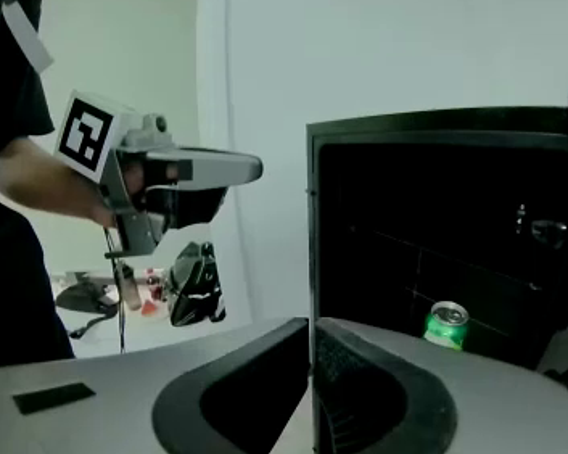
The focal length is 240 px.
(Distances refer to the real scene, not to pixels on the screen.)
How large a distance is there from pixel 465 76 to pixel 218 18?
3.114 feet

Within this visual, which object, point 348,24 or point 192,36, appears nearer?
point 348,24

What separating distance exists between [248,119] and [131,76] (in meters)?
0.65

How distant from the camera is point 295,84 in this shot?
0.70 meters

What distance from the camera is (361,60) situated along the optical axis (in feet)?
2.24

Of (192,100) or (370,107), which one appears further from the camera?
(192,100)

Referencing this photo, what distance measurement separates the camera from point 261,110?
28.61 inches

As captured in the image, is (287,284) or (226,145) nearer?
(226,145)

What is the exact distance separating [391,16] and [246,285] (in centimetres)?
113.1

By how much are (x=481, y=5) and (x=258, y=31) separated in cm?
91.0

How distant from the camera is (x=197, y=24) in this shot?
0.62 m

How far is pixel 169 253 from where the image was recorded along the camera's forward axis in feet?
3.46

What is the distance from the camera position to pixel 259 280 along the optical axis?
0.90 metres

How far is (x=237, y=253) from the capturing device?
863mm

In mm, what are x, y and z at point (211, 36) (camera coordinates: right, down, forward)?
(-248, -601, 635)

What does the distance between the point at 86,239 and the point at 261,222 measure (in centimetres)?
91.6

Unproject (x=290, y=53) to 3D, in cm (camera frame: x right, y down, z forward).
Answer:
(1.0, -56.0, 67.6)

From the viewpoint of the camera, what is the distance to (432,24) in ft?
2.09

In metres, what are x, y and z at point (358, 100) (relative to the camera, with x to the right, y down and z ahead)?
(0.243, -0.423, 0.721)

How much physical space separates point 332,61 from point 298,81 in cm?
13.5

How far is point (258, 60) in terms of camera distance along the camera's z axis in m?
0.68
